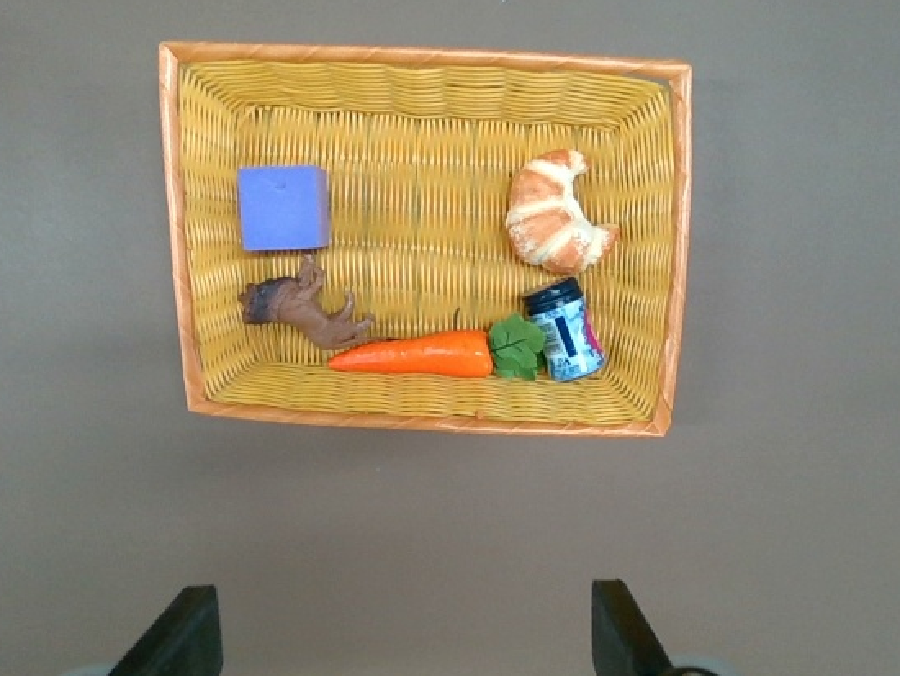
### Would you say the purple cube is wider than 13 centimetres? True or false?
False.

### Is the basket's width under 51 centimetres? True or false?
True.

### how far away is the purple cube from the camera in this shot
48.2 centimetres.

